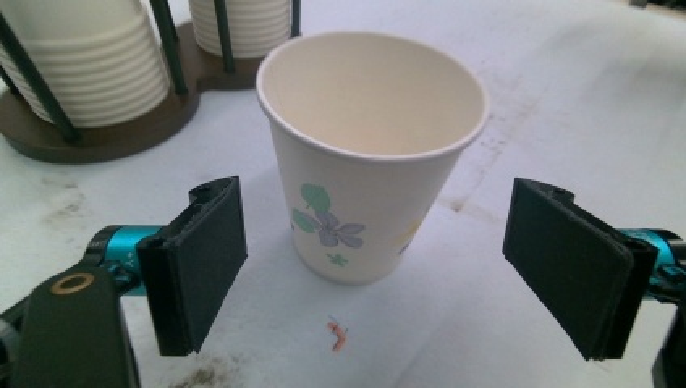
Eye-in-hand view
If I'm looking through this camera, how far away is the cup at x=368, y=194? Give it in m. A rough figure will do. 0.10 metres
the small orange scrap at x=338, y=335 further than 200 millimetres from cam No
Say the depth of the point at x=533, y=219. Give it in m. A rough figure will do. 0.09 metres
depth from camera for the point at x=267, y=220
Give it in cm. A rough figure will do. 17 centimetres
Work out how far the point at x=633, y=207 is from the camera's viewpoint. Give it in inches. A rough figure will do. 8 inches
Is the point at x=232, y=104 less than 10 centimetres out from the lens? No
